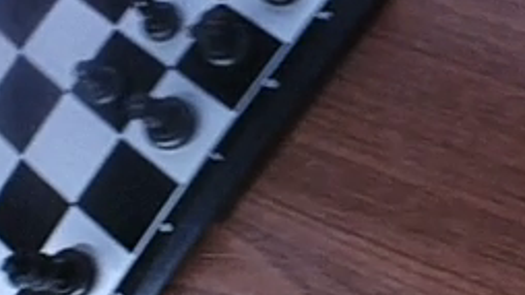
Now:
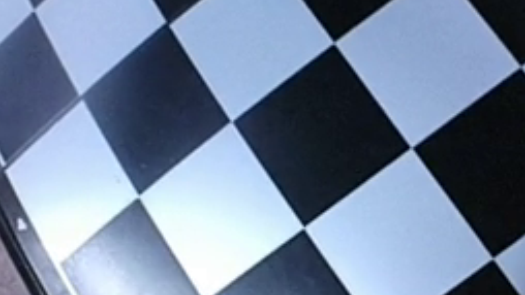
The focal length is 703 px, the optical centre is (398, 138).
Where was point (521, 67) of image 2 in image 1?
[21, 156]
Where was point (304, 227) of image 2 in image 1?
out of view
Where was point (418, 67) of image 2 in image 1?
out of view
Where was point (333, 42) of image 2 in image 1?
out of view
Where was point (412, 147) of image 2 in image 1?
out of view
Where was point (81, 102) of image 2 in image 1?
out of view
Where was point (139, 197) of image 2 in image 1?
out of view
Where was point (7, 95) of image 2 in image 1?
out of view
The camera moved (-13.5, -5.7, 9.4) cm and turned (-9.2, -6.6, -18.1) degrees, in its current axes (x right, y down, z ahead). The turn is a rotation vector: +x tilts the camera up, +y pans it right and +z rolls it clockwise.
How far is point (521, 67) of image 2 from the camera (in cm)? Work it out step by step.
Match in image 1: (21, 156)
Lens distortion: too large to triangulate
Estimated depth: about 16.1 cm
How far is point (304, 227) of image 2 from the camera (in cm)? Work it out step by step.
Match in image 1: out of view, so can't triangulate
Estimated depth: about 16.3 cm
